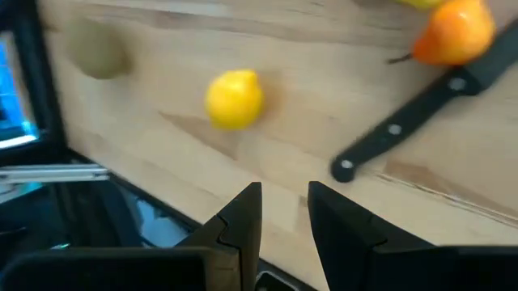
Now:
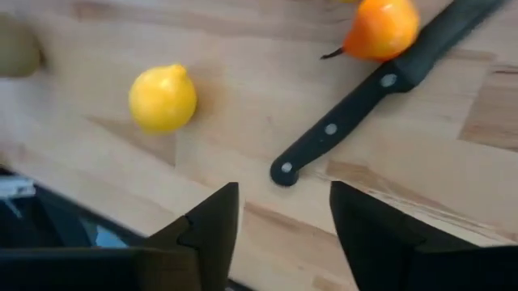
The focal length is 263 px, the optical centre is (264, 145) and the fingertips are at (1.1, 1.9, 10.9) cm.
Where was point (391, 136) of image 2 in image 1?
[455, 139]
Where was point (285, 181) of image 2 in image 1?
[343, 178]
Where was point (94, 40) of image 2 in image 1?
[171, 47]
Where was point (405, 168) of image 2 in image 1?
[468, 171]
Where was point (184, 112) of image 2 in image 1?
[251, 113]
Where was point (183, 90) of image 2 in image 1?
[254, 93]
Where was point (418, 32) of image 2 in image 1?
[493, 39]
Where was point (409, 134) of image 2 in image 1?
[475, 137]
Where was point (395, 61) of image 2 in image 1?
[465, 66]
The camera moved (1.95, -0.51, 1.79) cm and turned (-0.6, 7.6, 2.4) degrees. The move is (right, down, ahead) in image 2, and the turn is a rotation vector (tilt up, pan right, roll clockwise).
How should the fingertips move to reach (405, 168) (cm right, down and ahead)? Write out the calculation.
Match in image 1: (468, 171)
Lens distortion: small, but there's too little parallax to triangulate reliably
Estimated depth: about 15.6 cm
Right of the camera = (x - centre x) * depth / focal length = (405 - 264) * 15.6 / 263 = 8.4 cm
Down from the camera = (y - centre y) * depth / focal length = (168 - 145) * 15.6 / 263 = 1.4 cm
Offset = (right, down, depth) - fingertips = (8.4, 1.4, 15.6) - (1.1, 1.9, 10.9) = (7.3, -0.5, 4.7) cm
Would the fingertips close on that exact spot? no
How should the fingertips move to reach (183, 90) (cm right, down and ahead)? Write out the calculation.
Match in image 1: (254, 93)
Lens distortion: small
Corrected for the turn = (254, 93) rotated by (0.6, -7.6, -2.4) degrees = (216, 91)
Parallax in x = 216 - 183 = 33 px
Pixels from centre = 216 - 264 = -48 px
Depth = (focal length * move right - pixels from centre * move ahead) / parallax = (263 * 1.95 - (-48) * 1.79) / 33 = (512.85 - (-85.92)) / 33 = 598.77 / 33 = 18.1 cm
Right of the camera = (x - centre x) * depth / focal length = (183 - 264) * 18.1 / 263 = -5.6 cm
Down from the camera = (y - centre y) * depth / focal length = (90 - 145) * 18.1 / 263 = -3.8 cm
Offset = (right, down, depth) - fingertips = (-5.6, -3.8, 18.1) - (1.1, 1.9, 10.9) = (-6.7, -5.7, 7.2) cm
Would the fingertips close on that exact spot? no
